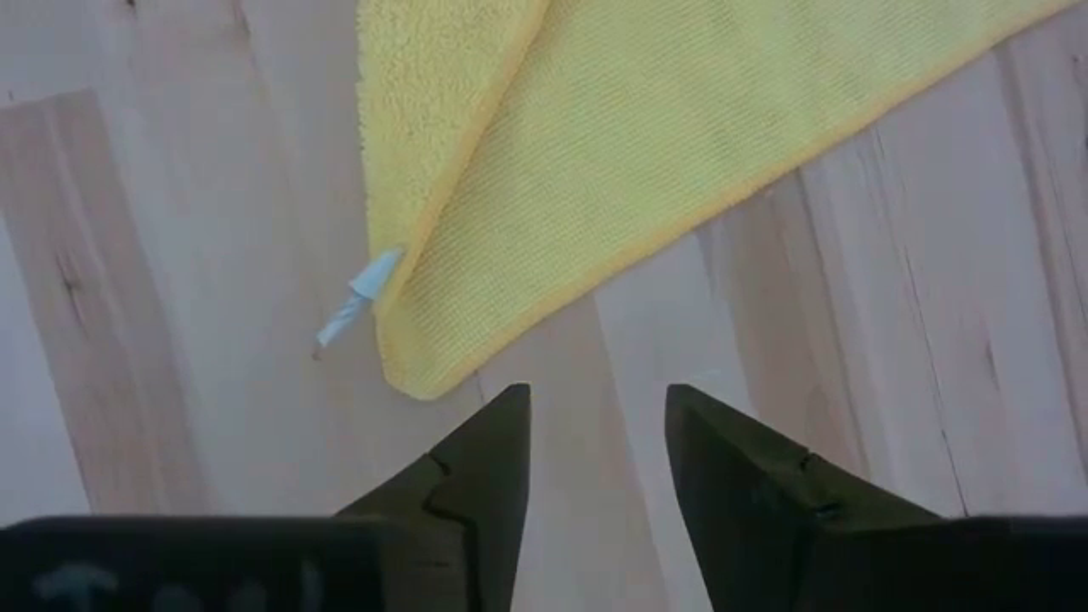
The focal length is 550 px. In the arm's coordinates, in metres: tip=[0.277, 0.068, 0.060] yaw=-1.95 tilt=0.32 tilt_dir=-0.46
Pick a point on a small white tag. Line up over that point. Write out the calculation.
Small white tag: at (354, 313)
Where the gripper would land: (573, 355)
Offset right in the picture ~ -0.073 m
Offset up in the picture ~ 0.013 m
Picture right, in the arm's axes = (cos(yaw), sin(yaw)) = (cos(-1.95), sin(-1.95)) = (-0.370, -0.929)
Picture up, in the arm's axes = (-sin(yaw), cos(yaw)) = (0.929, -0.370)
Move = offset right * picture right + offset up * picture up = -0.073 * (-0.370, -0.929) + 0.013 * (0.929, -0.370) = (0.039, 0.063) m
Goal = tip + move = (0.277, 0.068) + (0.039, 0.063) = (0.316, 0.131) m
Length of the move = sqrt(0.039**2 + 0.063**2) = 0.074 m
Lined up before the move (within 0.02 m)? 0.074 >= 0.02, so no
